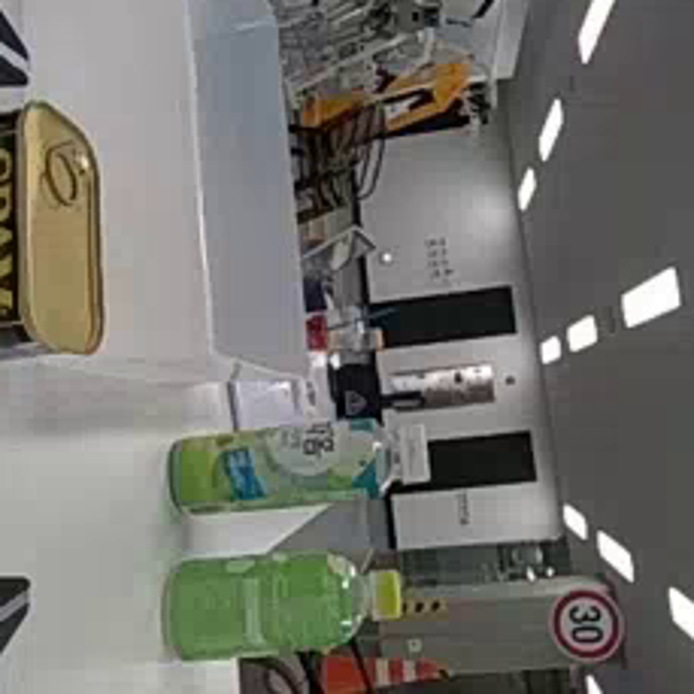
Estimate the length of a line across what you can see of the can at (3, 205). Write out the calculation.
Actual size ~ 9.4 cm
Endpoints: (0, 114), (10, 357)
Apparent size = sqrt((10 - 0)**2 + (357 - 114)**2) = 243 px
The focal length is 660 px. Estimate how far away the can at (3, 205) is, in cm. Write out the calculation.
Depth = focal length * actual size / apparent size = 660 * 9.4 / 243 = 25.5 cm
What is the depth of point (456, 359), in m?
8.70
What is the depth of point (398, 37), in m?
4.08
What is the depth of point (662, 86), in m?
4.23
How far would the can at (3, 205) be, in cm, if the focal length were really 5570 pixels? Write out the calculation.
Depth = focal length * actual size / apparent size = 5570 * 9.4 / 243 = 215.5 cm
